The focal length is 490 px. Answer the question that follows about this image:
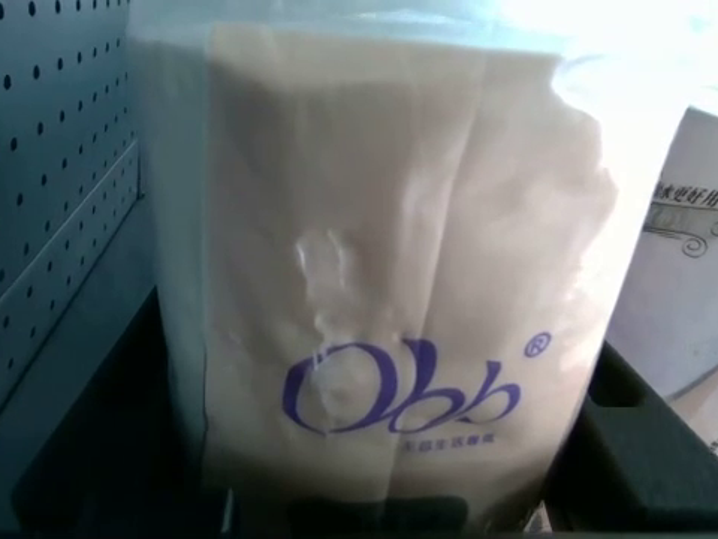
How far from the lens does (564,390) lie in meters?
0.078

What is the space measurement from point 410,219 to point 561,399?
40 mm

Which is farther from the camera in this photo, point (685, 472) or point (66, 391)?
point (66, 391)

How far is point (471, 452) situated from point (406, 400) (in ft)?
0.054

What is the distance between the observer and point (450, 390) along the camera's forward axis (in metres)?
0.072

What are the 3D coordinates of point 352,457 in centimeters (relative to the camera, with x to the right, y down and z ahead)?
(-0.1, 2.8, 7.4)

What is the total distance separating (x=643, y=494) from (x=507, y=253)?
1.48 inches

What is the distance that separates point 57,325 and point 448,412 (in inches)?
10.70

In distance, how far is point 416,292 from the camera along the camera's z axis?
0.065 meters

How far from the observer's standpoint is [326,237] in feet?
0.198

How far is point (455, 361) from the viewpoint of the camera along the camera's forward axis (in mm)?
70

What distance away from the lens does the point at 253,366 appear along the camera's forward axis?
68 millimetres

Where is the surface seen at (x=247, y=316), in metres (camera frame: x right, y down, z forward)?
(-0.015, 0.006, 0.065)

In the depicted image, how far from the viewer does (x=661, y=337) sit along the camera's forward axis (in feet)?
0.515

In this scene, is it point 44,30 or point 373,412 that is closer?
point 373,412

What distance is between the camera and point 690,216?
0.150m

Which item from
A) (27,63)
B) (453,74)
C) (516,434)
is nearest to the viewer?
(453,74)

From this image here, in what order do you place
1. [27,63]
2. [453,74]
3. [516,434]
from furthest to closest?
1. [27,63]
2. [516,434]
3. [453,74]

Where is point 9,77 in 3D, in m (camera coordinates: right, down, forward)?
(-0.141, -0.078, 0.184)

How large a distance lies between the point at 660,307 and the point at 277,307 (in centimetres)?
13.9

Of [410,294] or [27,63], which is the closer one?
[410,294]

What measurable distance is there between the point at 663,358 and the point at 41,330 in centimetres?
27.9

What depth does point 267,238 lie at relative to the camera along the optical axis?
61mm
